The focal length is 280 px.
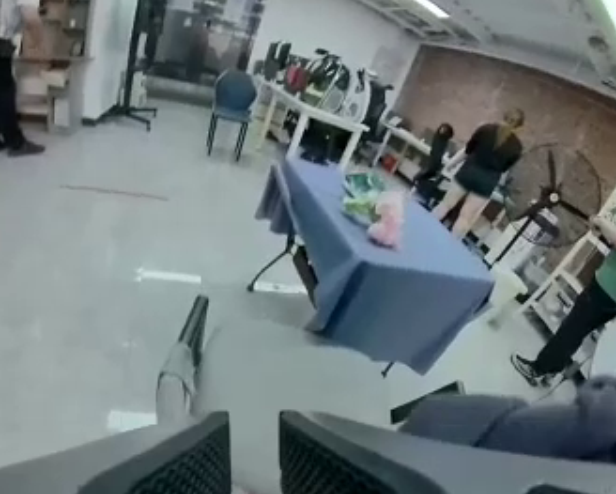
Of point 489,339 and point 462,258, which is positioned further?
point 489,339

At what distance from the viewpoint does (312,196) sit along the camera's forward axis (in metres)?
0.826

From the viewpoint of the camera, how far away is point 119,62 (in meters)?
2.663

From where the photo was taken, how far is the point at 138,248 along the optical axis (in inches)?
49.92

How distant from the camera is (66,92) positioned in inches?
71.82

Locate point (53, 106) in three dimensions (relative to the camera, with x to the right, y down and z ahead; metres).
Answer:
(-2.229, -1.376, 1.834)

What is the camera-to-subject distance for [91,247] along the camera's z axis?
3.741 ft

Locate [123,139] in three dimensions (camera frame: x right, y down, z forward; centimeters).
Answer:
(-171.8, -107.6, 228.8)

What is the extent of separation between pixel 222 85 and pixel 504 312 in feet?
11.347

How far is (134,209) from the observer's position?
1512 mm

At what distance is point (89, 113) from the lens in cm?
227.2

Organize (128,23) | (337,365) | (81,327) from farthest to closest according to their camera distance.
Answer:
(128,23), (81,327), (337,365)

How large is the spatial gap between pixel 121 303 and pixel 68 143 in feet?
6.527

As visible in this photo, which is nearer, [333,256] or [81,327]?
[333,256]

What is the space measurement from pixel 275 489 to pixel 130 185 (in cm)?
197.9

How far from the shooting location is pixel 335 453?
71 mm

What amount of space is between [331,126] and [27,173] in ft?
7.940

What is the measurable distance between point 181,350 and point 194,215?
154.2 centimetres

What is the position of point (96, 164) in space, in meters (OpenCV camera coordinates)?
(-1.584, -0.681, 1.779)

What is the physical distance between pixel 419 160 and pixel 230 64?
374.6cm

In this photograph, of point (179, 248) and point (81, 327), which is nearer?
point (81, 327)

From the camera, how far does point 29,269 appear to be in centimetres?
88.0

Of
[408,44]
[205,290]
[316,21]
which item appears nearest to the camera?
[205,290]
